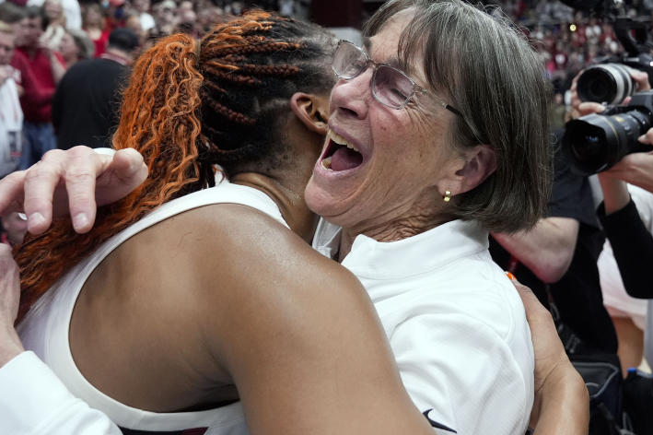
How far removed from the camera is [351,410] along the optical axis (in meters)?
0.80

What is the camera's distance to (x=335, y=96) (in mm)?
1328

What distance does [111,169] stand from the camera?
95 centimetres

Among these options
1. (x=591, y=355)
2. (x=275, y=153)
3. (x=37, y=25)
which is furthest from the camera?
(x=37, y=25)

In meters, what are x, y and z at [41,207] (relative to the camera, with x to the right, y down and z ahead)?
(-0.29, -0.01, 0.85)

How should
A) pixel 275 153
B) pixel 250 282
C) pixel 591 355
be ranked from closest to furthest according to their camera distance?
1. pixel 250 282
2. pixel 275 153
3. pixel 591 355

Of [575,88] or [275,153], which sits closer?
[275,153]

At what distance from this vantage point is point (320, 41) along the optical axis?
1320 millimetres

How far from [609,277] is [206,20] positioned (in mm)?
6750

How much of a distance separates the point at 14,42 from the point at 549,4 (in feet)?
60.5

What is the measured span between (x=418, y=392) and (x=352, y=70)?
57 centimetres

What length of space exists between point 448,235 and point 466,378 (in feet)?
0.96

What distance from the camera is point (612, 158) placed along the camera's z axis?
5.98ft

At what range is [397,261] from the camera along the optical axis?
1.26 metres

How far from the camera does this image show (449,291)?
46.1 inches

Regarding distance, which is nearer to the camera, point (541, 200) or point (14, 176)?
point (14, 176)

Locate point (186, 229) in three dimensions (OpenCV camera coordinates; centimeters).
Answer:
(-16, 1, 93)

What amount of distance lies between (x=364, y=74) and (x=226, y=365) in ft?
2.13

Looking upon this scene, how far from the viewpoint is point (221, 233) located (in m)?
0.90

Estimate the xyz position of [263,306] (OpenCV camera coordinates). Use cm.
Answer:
(-6, 9, 83)

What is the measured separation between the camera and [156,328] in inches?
34.6

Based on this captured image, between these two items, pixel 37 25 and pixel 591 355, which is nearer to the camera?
pixel 591 355

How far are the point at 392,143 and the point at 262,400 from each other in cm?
66
